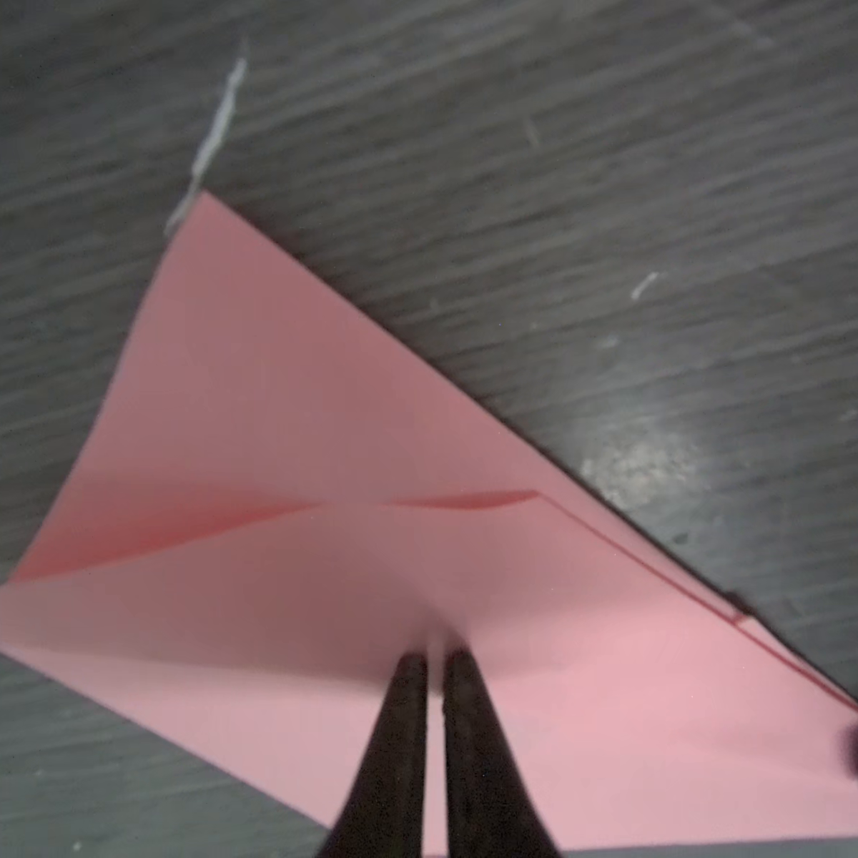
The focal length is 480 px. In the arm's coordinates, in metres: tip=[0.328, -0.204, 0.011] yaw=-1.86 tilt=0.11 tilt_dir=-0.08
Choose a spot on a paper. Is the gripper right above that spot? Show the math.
Paper: pixel (284, 445)
Where the gripper would land: (425, 679)
Error right in the image ≈ -0.022 m
Error up in the image ≈ 0.050 m
Image right, in the arm's axes = (cos(yaw), sin(yaw)) = (cos(-1.86), sin(-1.86)) = (-0.285, -0.958)
Image up, in the arm's axes = (-sin(yaw), cos(yaw)) = (0.958, -0.285)
Move = error right * image right + error up * image up = -0.022 * (-0.285, -0.958) + 0.050 * (0.958, -0.285) = (0.054, 0.007) m
New position = tip + move = (0.328, -0.204) + (0.054, 0.007) = (0.382, -0.197) m
Distance to move = sqrt(0.054^2 + 0.007^2) = 0.054 m
Lined up (within 0.02 m)? 0.054 >= 0.02, so no
